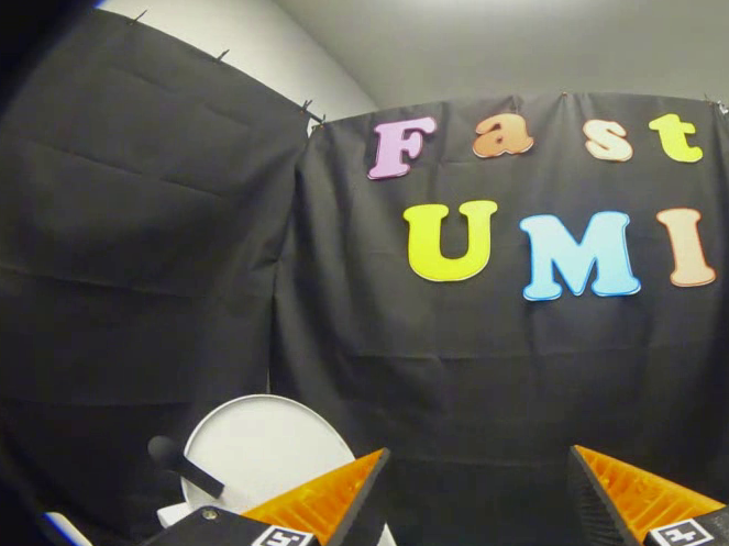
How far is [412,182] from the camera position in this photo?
53.01 inches

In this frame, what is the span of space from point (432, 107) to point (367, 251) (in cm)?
87.3

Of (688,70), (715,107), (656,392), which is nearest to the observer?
(656,392)

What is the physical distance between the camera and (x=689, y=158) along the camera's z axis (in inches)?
33.73

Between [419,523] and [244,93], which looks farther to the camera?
[244,93]

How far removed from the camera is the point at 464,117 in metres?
1.398

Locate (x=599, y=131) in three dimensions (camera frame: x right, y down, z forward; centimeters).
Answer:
(83.0, -66.0, 106.2)

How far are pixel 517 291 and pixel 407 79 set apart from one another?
114.34 inches

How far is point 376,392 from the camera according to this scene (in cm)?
109.8

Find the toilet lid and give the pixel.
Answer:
(262,453)

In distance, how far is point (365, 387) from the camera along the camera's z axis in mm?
1121

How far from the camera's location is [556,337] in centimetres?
88.6

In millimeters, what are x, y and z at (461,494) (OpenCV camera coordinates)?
(235, 769, 869)

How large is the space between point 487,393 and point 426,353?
236 millimetres

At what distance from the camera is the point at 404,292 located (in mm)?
1166

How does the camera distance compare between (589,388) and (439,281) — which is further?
(439,281)

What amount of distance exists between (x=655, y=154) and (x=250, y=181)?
5.125ft

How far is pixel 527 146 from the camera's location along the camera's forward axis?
3.882ft
